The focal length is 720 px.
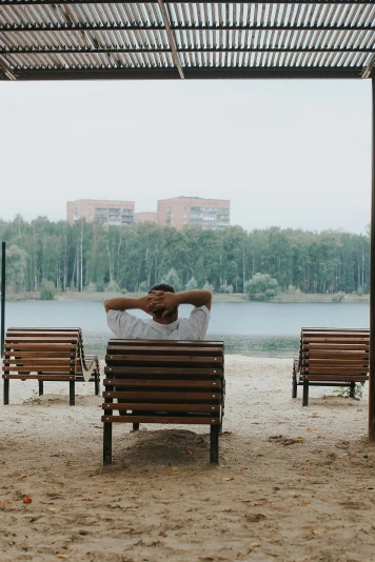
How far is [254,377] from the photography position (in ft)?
48.6

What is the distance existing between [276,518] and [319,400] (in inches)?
252

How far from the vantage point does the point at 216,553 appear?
157 inches

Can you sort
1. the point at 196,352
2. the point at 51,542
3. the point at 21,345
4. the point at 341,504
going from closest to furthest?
the point at 51,542, the point at 341,504, the point at 196,352, the point at 21,345

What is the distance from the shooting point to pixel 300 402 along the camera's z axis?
34.8 ft

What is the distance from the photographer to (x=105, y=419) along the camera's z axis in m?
6.10

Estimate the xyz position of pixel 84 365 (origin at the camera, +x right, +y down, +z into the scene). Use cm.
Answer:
(-153, 126, 1067)

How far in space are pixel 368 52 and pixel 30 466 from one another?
530 cm

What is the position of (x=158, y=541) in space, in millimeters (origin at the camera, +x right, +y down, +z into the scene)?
(-170, 1534, 4187)

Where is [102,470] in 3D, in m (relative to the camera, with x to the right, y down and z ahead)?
(-0.72, 1.61, 6.03)

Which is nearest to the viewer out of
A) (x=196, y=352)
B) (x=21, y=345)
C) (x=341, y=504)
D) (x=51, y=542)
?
(x=51, y=542)

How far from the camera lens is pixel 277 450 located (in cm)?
694

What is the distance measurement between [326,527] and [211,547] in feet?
2.66

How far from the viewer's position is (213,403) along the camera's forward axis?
6072 mm

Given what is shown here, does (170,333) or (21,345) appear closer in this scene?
(170,333)

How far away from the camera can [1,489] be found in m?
5.40

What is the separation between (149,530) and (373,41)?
17.4ft

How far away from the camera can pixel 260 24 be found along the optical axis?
691cm

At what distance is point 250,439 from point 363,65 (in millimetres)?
4186

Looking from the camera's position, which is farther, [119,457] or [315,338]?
[315,338]

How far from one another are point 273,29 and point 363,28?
85 centimetres

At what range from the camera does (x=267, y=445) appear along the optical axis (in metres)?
7.20
